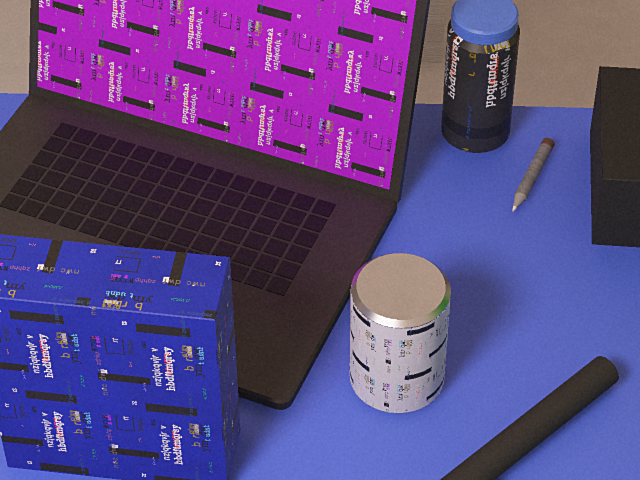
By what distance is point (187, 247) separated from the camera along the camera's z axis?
1.485 m

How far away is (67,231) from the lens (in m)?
1.498

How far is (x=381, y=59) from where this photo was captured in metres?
1.462

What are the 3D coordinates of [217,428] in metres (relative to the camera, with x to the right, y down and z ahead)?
(-0.073, 0.134, 1.276)

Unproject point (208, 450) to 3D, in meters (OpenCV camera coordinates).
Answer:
(-0.081, 0.152, 1.297)

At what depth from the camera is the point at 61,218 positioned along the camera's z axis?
1508 mm

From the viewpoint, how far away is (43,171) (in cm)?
154.5

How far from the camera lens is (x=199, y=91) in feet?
5.066

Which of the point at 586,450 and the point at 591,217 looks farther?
the point at 591,217

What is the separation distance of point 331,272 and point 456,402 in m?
0.158

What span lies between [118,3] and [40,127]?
0.450 feet

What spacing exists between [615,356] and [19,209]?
20.13 inches

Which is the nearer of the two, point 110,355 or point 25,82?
point 110,355

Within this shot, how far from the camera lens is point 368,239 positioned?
149.1cm

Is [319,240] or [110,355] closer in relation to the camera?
[110,355]

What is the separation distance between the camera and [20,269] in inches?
48.01

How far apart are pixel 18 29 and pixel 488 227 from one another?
1.604 m
